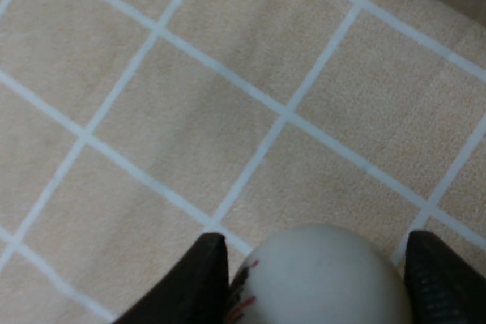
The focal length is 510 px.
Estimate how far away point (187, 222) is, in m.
0.147
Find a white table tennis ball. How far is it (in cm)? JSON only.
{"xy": [316, 283], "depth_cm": 9.6}
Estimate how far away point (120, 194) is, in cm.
15.0
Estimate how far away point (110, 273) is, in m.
0.148
